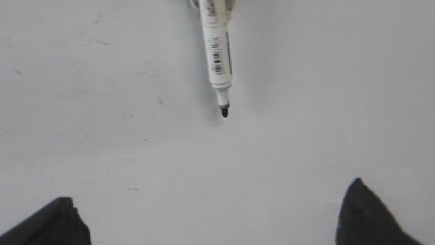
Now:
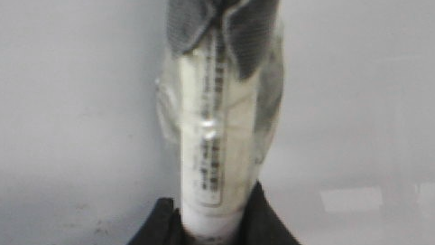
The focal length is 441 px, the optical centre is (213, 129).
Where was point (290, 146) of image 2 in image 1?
[242, 31]
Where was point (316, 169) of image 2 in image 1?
[255, 43]
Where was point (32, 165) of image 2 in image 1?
[128, 40]
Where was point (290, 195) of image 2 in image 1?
[244, 58]
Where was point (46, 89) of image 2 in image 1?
[136, 2]
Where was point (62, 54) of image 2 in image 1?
out of view
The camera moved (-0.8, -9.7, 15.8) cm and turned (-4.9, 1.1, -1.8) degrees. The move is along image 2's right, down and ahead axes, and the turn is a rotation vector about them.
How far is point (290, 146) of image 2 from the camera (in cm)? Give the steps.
Match in image 1: (242, 31)
Lens distortion: small
Corrected for the turn = (242, 31) rotated by (4.9, -1.1, 1.8) degrees = (238, -8)
Disparity in y = -8 − 146 = -154 px
Pixels from centre = -8 − 129 = -137 px
Depth = (focal length × move down − pixels from centre × move ahead) / disparity = (441 × (-9.7) − (-137) × 15.8) / (-154) = (-4277.7 − (-2164.6)) / (-154) = -2113.1 / (-154) = 13.7 cm
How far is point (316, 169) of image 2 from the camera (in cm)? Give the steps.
Match in image 1: (255, 43)
Lens distortion: small
Corrected for the turn = (255, 43) rotated by (4.9, -1.1, 1.8) degrees = (251, 5)
Disparity in y = 5 − 169 = -164 px
Pixels from centre = 5 − 129 = -124 px
Depth = (focal length × move down − pixels from centre × move ahead) / disparity = (441 × (-9.7) − (-124) × 15.8) / (-164) = (-4277.7 − (-1959.2)) / (-164) = -2318.5 / (-164) = 14.1 cm
